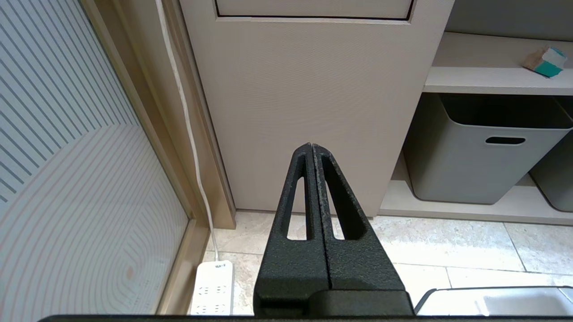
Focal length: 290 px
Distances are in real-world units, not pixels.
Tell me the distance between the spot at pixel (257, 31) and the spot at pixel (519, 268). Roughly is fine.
Around 86 cm
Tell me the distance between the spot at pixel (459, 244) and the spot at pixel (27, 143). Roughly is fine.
Around 93 cm
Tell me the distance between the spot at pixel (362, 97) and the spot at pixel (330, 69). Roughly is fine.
Around 8 cm
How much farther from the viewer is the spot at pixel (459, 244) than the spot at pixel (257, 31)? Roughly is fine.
Around 33 cm
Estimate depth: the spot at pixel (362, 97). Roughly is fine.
Around 55 cm
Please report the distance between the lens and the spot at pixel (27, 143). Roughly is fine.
Around 31 cm
